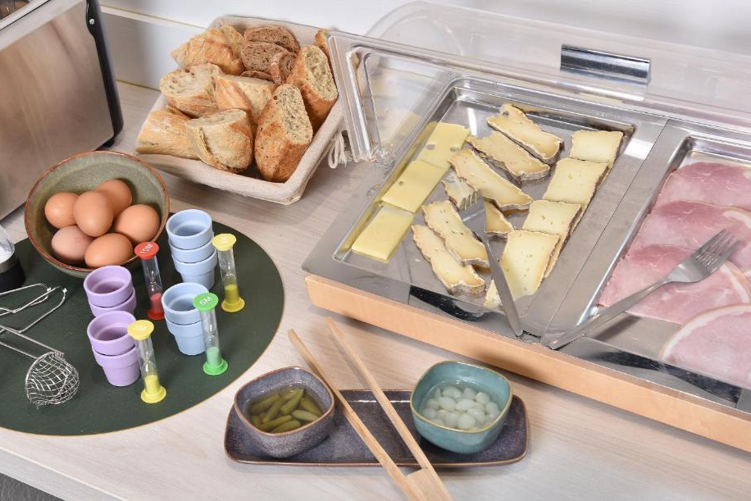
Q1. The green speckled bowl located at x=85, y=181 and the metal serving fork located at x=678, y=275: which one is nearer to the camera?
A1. The metal serving fork

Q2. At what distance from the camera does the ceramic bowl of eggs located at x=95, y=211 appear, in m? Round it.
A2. 1.4 m

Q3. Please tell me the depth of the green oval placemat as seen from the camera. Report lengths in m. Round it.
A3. 1.3 m

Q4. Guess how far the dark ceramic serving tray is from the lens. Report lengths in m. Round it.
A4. 1.2 m

